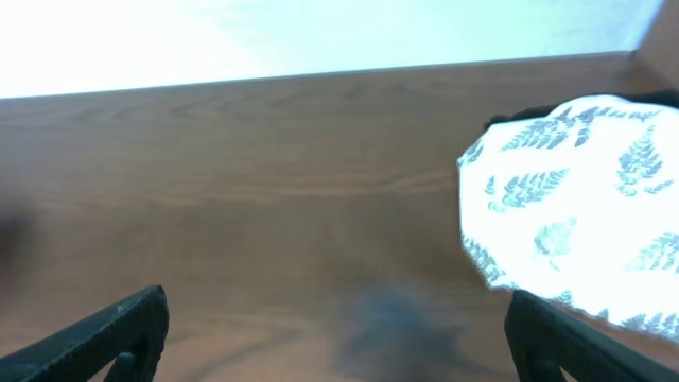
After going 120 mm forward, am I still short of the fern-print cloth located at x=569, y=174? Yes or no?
yes
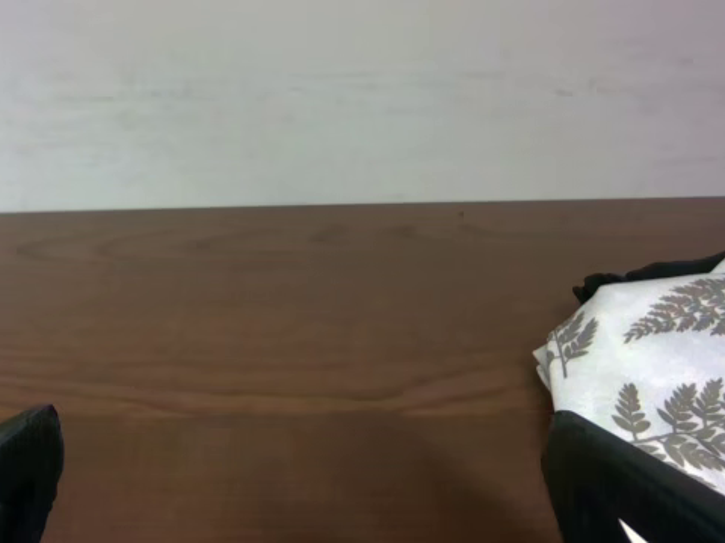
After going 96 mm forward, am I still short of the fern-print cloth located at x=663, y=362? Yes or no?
yes
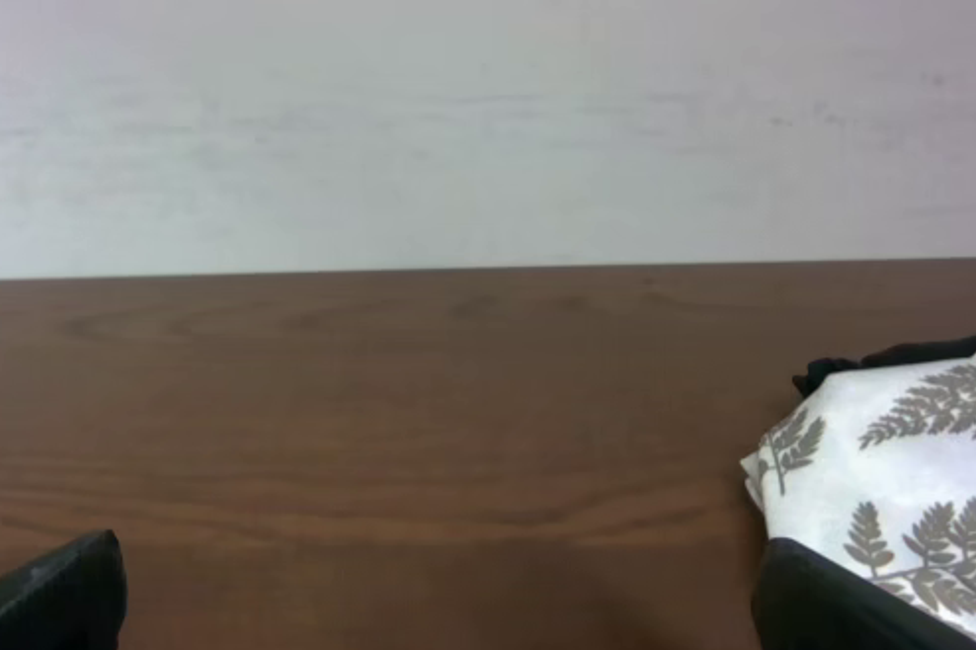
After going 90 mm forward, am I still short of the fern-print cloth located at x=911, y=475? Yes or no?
yes
